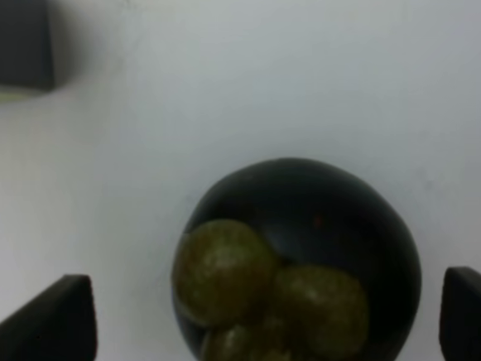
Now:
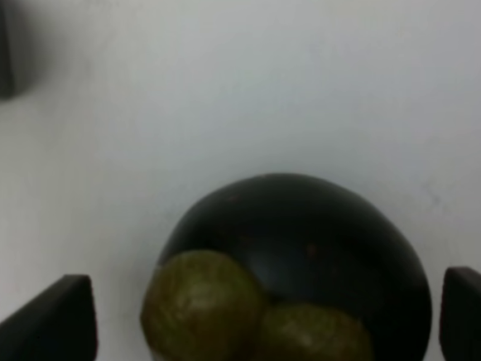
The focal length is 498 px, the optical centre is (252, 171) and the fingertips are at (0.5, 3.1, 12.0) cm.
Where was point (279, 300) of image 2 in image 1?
[289, 263]
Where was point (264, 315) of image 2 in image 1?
[276, 275]
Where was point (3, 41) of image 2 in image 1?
[46, 41]
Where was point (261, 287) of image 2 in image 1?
[274, 251]
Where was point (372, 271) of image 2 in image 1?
[368, 241]
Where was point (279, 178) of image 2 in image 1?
[289, 162]
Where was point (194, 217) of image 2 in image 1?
[215, 194]
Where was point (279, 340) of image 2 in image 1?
[289, 295]
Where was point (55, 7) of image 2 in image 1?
[92, 10]
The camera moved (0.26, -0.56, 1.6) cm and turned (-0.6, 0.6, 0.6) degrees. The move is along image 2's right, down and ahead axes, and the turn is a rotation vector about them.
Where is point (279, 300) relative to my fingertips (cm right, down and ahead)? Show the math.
Match in image 1: (289, 263)
Lens distortion: small
Without the rotation = (289, 263) rotated by (0.6, -0.6, -0.6) degrees = (285, 257)
Parallax in y = 257 - 300 = -43 px
Pixels from centre = 257 - 171 = 86 px
Depth = (focal length × move down - pixels from centre × move ahead) / parallax = (498 × (-0.56) - 86 × 1.6) / (-43) = (-278.88 - 137.6) / (-43) = -416.48 / (-43) = 9.7 cm
Right of the camera = (x - centre x) × depth / focal length = (279 - 252) × 9.7 / 498 = 0.5 cm
Down from the camera = (y - centre y) × depth / focal length = (300 - 171) × 9.7 / 498 = 2.5 cm
From the fingertips = (right, down, depth) - fingertips = (0.5, 2.5, 9.7) - (0.5, 3.1, 12.0) = (0.0, -0.6, -2.3) cm
Would the fingertips close on that exact spot? maybe
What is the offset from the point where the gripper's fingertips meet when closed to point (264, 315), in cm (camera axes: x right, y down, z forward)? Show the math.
Match in image 1: (276, 275)
Lens distortion: small
Without the rotation = (276, 275) rotated by (0.6, -0.6, -0.6) degrees = (272, 269)
Parallax in y = 269 - 315 = -46 px
Pixels from centre = 269 - 171 = 98 px
Depth = (focal length × move down - pixels from centre × move ahead) / parallax = (498 × (-0.56) - 98 × 1.6) / (-46) = (-278.88 - 156.8) / (-46) = -435.68 / (-46) = 9.5 cm
Right of the camera = (x - centre x) × depth / focal length = (264 - 252) × 9.5 / 498 = 0.2 cm
Down from the camera = (y - centre y) × depth / focal length = (315 - 171) × 9.5 / 498 = 2.7 cm
From the fingertips = (right, down, depth) - fingertips = (0.2, 2.7, 9.5) - (0.5, 3.1, 12.0) = (-0.3, -0.4, -2.5) cm
Would the fingertips close on that exact spot? maybe
